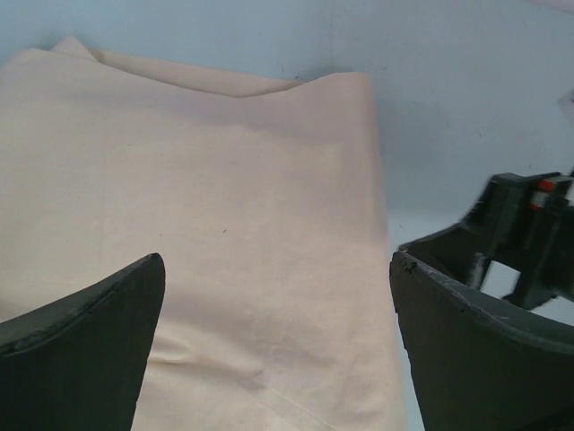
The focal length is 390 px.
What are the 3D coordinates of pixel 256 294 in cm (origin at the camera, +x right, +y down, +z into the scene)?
(-2.9, 7.2, 35.5)

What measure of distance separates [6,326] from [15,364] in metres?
0.021

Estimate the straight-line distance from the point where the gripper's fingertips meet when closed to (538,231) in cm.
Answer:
17.8

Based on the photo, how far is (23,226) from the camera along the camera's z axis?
1.156ft

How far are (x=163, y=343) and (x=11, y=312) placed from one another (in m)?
0.150

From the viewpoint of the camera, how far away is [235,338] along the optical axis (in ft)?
1.077

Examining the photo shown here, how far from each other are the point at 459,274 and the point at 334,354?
140 millimetres

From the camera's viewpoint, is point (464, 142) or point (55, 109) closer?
point (55, 109)

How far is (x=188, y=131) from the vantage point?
0.375 meters

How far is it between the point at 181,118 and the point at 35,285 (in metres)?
0.206

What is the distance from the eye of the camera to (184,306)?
33.3cm

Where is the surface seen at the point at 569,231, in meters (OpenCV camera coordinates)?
(0.166, 0.009, 0.227)

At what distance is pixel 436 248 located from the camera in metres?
0.280

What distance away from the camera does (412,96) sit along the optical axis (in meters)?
0.530

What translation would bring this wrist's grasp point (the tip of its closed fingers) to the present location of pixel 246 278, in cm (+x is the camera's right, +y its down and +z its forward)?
(-3.4, 4.0, 20.8)

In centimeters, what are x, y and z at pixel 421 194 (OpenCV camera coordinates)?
(17.1, -2.7, 49.1)

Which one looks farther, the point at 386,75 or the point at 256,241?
the point at 386,75

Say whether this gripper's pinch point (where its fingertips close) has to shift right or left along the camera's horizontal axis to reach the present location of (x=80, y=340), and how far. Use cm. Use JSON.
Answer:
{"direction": "left", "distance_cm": 4.3}

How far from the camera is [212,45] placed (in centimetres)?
47.3

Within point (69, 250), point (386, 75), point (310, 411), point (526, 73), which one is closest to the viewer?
point (310, 411)

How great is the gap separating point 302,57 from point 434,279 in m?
0.449

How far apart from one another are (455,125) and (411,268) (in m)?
0.473

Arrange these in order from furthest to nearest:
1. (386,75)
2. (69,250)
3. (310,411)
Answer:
(386,75), (69,250), (310,411)

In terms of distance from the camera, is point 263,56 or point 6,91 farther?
point 263,56

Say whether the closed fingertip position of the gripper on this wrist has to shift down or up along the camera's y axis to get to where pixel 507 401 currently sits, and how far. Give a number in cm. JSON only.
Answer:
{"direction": "down", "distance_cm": 1.7}

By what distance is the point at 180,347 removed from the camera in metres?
0.313

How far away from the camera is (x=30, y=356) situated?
0.227 ft
